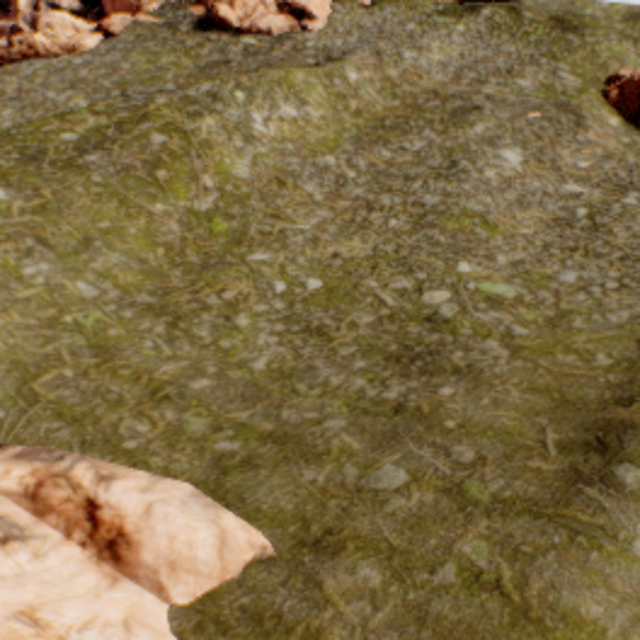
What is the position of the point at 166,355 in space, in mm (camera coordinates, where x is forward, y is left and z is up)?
(29898, 5619, -1363)

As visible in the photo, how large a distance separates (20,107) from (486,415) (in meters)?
52.0

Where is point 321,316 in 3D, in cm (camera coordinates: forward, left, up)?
(3253, -18, 12)

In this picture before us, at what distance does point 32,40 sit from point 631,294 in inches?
2369

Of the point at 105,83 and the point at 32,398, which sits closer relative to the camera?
the point at 32,398

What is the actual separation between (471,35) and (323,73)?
70.6ft

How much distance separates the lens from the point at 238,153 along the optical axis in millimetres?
44407

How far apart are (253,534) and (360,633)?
4.46 meters

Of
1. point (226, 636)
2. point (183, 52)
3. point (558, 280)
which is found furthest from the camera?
point (183, 52)

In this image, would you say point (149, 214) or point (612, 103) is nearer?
point (149, 214)

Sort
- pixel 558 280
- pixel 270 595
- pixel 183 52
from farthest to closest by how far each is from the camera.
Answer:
pixel 183 52 > pixel 558 280 > pixel 270 595

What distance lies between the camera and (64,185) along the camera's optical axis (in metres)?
38.5

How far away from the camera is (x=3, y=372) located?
27.3 m

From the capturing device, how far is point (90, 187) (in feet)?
127

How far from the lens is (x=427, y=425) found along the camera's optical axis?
24.2 meters

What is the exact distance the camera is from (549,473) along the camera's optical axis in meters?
20.7

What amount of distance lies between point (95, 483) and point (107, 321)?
13.3m

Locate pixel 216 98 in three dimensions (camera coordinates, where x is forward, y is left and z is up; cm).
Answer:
(4798, 588, 1314)

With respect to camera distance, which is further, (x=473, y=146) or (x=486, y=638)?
(x=473, y=146)

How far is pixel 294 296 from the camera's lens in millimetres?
34247

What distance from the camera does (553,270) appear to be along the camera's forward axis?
115 ft

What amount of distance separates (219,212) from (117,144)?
289 inches

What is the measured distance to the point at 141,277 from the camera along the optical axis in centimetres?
3467
